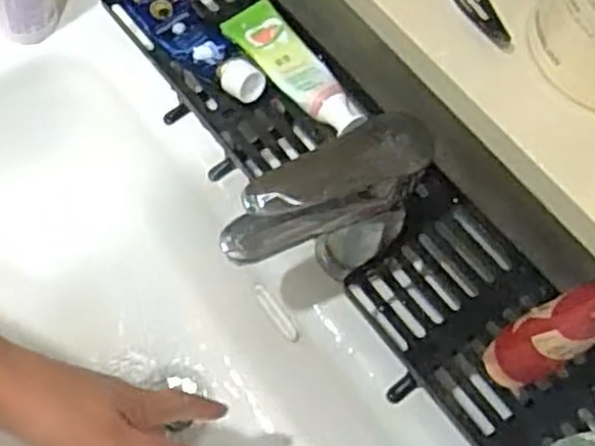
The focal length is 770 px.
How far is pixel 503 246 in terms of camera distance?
530mm

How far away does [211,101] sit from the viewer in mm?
554

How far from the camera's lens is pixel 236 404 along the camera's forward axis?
68.2 cm

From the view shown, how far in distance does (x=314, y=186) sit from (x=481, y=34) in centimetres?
16.1

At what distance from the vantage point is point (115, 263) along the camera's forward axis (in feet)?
2.323

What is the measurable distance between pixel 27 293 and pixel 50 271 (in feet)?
0.095

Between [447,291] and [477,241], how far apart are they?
0.040 m

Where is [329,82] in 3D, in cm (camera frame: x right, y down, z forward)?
(2.2, -10.1, 55.3)

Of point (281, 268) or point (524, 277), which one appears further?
point (281, 268)

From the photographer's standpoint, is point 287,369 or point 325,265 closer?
point 325,265

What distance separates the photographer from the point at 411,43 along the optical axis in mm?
319

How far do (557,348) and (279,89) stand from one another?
256 millimetres

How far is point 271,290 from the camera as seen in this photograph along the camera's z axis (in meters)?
0.613

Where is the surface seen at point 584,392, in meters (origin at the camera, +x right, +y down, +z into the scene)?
(0.176, 0.104, 0.504)

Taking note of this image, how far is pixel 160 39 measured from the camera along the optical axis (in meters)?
0.576

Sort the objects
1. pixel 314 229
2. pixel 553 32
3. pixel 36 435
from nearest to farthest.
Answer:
pixel 553 32 → pixel 36 435 → pixel 314 229

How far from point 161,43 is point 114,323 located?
0.273 meters

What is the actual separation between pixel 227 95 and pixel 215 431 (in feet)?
0.982

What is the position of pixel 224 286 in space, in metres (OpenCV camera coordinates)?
(-0.068, 0.058, 0.706)

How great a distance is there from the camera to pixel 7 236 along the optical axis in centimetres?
69.2

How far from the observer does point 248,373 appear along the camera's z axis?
0.697 m

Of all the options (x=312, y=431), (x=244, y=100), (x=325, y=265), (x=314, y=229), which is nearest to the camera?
(x=314, y=229)

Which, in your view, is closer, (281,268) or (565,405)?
(565,405)
